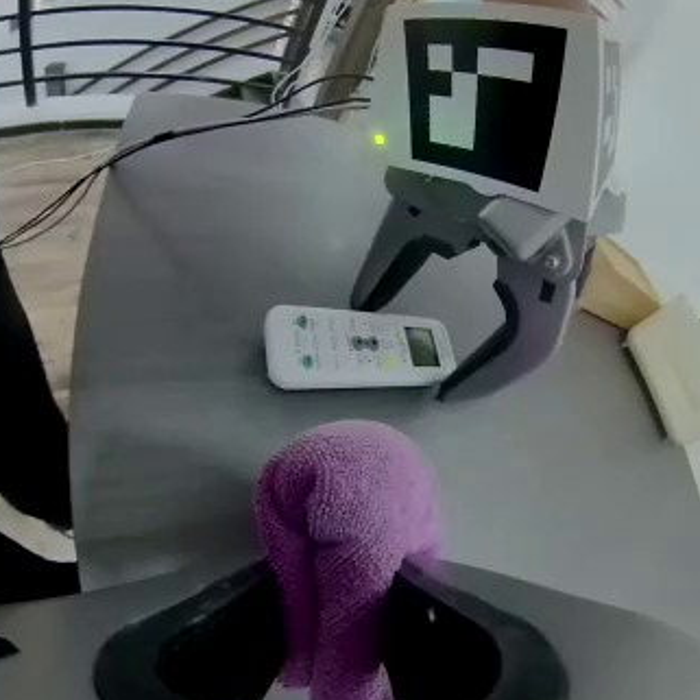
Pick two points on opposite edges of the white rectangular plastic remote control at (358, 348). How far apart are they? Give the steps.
Real size ≈ 4.8 cm
Endpoints: (358, 312), (358, 387)
Apparent size = 387 - 312 = 75 px
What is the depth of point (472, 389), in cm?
19.1
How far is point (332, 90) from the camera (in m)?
1.460
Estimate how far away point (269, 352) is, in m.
0.179
